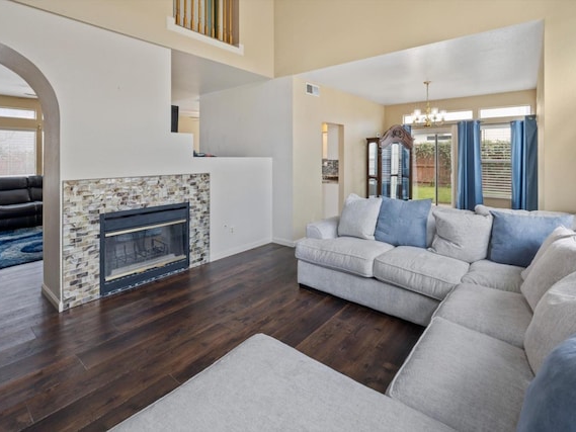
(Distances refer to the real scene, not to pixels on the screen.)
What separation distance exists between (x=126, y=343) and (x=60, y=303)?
40.8 inches

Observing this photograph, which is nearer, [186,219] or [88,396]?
[88,396]

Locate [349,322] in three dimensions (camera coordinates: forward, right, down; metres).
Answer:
(2.85, 0.52, 0.90)

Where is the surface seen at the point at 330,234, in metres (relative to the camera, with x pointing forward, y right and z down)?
(3.69, 0.47, 0.20)

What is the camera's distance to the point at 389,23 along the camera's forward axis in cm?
403

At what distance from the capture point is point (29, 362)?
2.34 m

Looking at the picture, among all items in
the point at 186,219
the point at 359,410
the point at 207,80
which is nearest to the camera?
the point at 359,410

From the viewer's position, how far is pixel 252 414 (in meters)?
1.14

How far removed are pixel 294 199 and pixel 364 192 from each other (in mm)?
2338

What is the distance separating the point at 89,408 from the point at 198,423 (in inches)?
47.7

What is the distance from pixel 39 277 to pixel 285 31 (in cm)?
464

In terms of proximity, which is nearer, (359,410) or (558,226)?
(359,410)

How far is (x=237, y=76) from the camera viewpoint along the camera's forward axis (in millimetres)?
5142

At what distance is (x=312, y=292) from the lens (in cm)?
349

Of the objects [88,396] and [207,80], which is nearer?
[88,396]

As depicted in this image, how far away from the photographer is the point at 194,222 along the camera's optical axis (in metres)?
4.34

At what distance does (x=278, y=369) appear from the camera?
138cm

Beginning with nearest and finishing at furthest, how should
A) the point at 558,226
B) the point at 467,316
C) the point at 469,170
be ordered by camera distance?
1. the point at 467,316
2. the point at 558,226
3. the point at 469,170

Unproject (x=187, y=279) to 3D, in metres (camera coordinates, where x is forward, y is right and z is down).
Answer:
(3.92, -1.15, 0.73)

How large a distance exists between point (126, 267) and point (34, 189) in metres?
5.03

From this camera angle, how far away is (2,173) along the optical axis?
24.4 ft

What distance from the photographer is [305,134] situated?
5281mm

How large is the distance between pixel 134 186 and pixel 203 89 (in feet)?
9.93
